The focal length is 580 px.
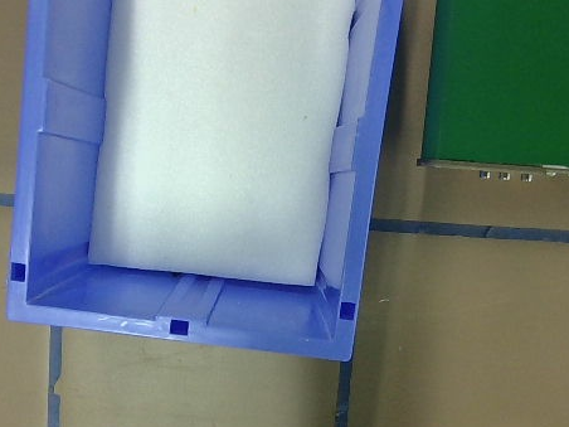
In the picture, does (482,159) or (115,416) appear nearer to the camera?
(482,159)

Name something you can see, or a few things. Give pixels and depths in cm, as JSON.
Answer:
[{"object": "blue bin", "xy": [58, 190], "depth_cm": 36.4}]

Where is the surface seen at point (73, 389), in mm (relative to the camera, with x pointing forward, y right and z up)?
(476, -177, -148)

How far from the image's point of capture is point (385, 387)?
0.48 metres

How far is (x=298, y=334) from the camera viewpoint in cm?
34.3

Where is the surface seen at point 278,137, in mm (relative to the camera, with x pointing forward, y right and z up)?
(429, -4, 55)

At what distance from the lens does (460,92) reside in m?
0.39

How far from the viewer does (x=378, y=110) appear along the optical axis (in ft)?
1.07

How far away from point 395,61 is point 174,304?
0.831 feet

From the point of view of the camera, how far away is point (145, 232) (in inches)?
16.95

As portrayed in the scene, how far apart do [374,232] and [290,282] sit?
0.275ft

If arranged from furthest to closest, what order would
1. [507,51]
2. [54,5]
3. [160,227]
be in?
[160,227] > [507,51] > [54,5]

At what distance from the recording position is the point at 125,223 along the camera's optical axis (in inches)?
16.92

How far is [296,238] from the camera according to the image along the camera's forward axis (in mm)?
435

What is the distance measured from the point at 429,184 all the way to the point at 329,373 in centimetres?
17.4

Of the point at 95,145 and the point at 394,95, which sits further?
the point at 394,95

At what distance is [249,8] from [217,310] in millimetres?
215

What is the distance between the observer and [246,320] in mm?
357
